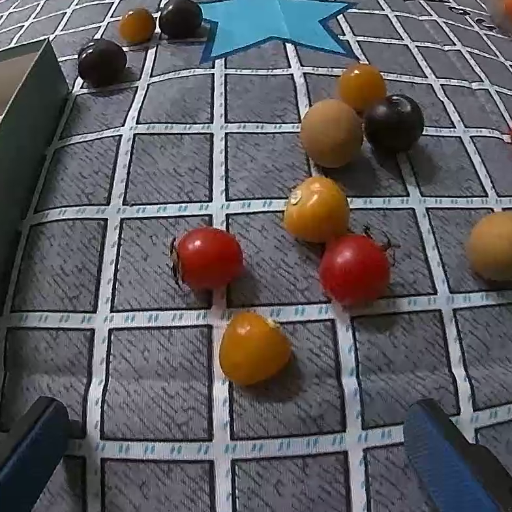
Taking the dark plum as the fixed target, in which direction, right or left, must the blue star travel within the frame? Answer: right
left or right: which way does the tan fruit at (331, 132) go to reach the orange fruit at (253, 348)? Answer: left
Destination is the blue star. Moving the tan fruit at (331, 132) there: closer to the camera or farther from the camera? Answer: farther
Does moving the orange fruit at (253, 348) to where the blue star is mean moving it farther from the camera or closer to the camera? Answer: farther
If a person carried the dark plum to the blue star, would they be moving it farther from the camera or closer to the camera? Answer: farther
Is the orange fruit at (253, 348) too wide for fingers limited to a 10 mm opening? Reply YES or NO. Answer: YES.
